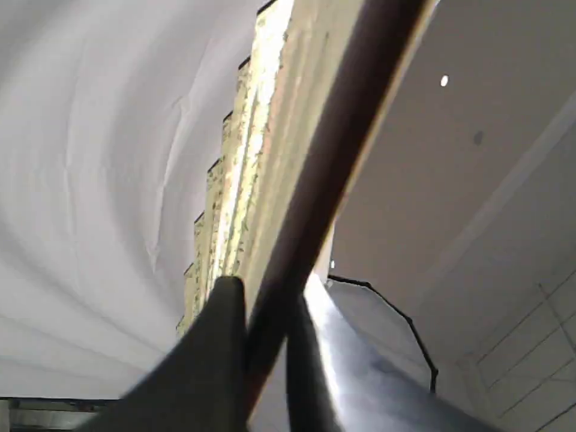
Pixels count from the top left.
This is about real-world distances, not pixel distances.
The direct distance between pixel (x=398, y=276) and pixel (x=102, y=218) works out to 2.6 m.
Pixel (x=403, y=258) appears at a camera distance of 3.8 m.
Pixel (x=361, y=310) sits 2.5 m from the camera.
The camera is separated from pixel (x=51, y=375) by 2.3 m.
